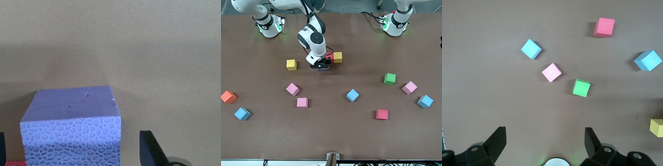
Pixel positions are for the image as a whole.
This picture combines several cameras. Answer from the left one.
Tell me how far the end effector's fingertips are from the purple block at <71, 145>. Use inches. About 1.3 in from the purple block at <71, 145>.
